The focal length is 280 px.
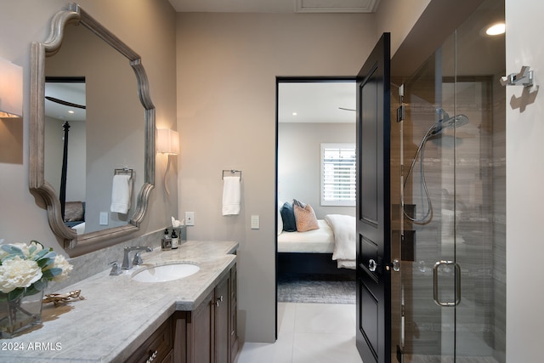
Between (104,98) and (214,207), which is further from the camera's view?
(214,207)

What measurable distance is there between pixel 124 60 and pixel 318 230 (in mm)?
3369

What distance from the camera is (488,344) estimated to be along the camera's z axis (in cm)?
171

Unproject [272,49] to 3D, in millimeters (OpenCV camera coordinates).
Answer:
(4, -1178, 2475)

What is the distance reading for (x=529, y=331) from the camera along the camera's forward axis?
83cm

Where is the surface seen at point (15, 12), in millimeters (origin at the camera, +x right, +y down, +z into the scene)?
(-995, -657, 1074)

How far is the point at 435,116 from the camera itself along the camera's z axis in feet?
6.58

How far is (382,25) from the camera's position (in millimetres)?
2217

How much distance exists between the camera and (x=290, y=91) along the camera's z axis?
13.7 ft

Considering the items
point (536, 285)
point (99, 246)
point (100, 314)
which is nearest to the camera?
point (536, 285)

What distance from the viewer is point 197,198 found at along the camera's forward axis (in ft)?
8.24

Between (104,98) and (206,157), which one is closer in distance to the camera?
(104,98)

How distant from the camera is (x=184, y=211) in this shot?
99.1 inches

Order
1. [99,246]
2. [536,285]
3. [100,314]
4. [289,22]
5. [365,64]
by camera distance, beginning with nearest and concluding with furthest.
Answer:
[536,285] → [100,314] → [99,246] → [365,64] → [289,22]

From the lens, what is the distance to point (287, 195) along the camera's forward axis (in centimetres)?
616

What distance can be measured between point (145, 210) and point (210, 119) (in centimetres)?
100

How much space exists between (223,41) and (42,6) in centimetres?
149

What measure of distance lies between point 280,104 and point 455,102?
3298 millimetres

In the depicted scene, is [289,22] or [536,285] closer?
[536,285]

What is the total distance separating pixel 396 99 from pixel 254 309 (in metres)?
2.16

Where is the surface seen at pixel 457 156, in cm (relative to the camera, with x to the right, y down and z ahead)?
(123, -16, 184)

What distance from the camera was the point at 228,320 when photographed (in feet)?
6.39

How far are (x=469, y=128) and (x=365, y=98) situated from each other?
693 millimetres
